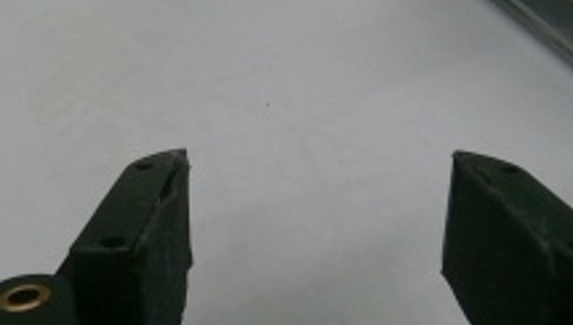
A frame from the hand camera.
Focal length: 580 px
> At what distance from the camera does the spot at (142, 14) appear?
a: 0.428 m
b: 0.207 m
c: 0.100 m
b
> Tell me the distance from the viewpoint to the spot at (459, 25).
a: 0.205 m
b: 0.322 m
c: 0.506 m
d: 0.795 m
a
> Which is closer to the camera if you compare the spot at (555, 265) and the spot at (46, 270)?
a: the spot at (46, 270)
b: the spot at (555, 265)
b
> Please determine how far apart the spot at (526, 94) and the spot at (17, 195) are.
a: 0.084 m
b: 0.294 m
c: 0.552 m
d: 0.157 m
d
